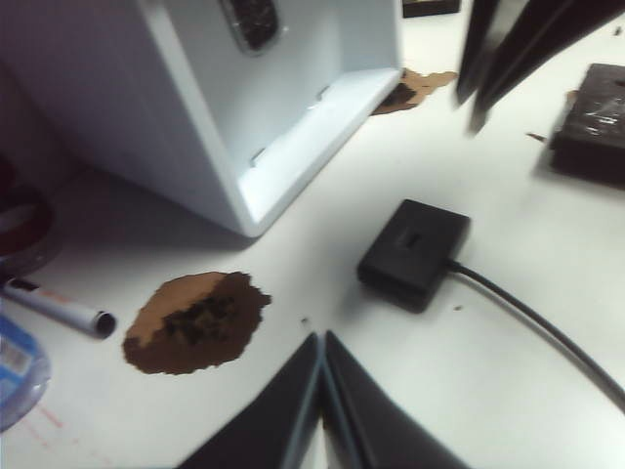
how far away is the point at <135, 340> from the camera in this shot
Maybe 32.2 centimetres.
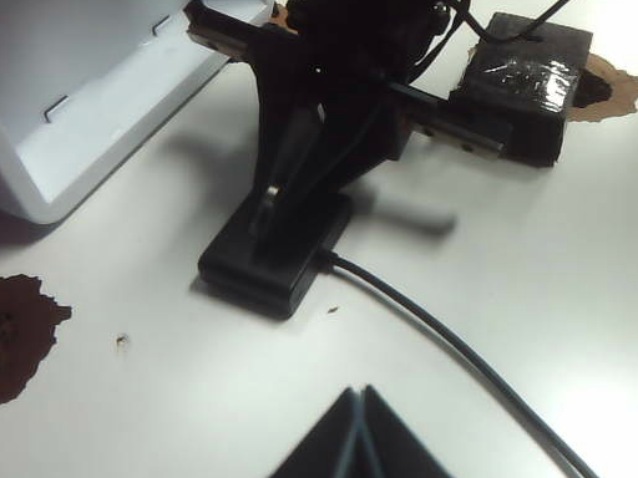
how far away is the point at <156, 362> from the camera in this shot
Maybe 26.3 centimetres.
